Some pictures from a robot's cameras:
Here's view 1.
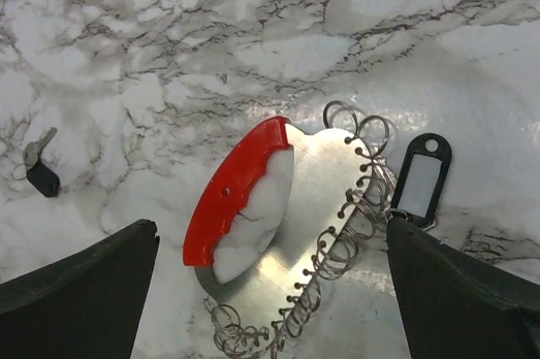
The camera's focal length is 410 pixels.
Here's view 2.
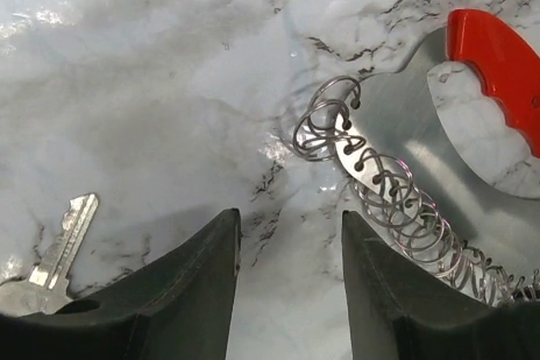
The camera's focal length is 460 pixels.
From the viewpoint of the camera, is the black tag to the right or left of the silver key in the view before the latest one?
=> Right
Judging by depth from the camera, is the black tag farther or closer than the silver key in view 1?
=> Closer
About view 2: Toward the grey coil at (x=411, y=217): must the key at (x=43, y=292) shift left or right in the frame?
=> Right
